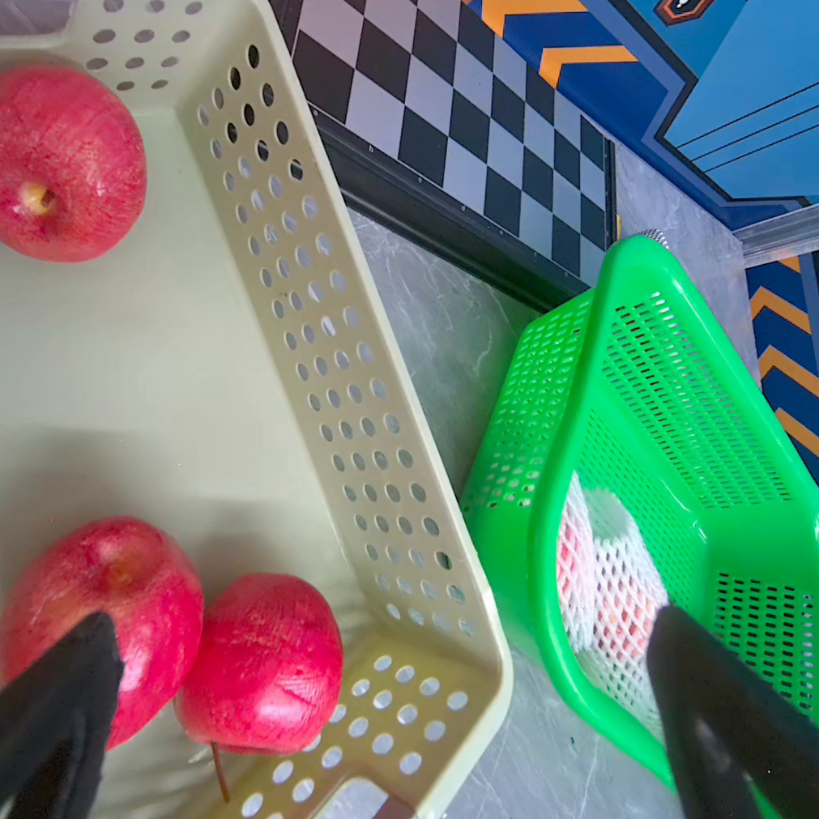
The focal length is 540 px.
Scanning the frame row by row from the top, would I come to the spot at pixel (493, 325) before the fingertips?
Yes.

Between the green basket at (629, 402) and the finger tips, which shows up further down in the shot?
In the shot, the finger tips appear further down.

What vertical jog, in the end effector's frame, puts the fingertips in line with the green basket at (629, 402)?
Go 16.3 cm down.

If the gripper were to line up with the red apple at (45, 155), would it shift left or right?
Should be left.

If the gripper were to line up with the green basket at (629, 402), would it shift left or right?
Should be right.

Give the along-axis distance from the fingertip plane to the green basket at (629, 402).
The green basket at (629, 402) is 31.1 cm ahead.

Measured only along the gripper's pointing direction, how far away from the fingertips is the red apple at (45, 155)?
It's 11.6 cm.

